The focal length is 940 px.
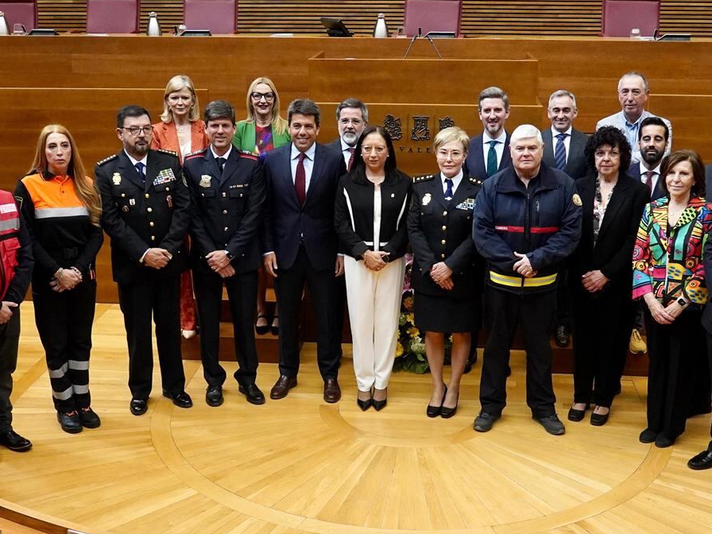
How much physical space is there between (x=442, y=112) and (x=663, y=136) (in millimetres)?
1729

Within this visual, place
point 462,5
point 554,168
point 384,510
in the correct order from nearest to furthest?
point 384,510 < point 554,168 < point 462,5

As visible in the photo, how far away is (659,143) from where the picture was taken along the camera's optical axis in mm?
4775

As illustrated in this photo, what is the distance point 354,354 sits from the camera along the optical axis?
507 cm

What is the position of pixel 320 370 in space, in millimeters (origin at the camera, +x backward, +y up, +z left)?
(-5239, -580, 198)

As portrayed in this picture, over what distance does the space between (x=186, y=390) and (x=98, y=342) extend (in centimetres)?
99

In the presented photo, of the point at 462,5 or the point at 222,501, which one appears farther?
the point at 462,5

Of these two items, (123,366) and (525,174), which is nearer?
(525,174)

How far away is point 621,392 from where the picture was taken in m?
5.34

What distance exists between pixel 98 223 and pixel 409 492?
198cm

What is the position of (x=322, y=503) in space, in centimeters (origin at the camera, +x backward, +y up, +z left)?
(-410, -104, 15)

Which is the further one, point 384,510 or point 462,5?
point 462,5

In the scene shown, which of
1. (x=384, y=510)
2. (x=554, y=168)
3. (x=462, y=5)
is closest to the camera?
(x=384, y=510)

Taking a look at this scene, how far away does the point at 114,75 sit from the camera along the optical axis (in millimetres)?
6955

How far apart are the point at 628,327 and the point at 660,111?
2.16 m

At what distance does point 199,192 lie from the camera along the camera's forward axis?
489 centimetres

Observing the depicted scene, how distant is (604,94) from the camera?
689 cm

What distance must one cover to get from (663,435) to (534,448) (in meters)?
0.66

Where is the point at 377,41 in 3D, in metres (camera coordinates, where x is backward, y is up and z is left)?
(-7.00, 1.65, -0.15)

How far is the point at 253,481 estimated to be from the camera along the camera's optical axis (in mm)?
4280

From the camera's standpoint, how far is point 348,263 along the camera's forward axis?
4.96 metres

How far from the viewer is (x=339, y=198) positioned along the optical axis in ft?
16.1

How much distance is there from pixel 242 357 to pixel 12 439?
1.26 meters
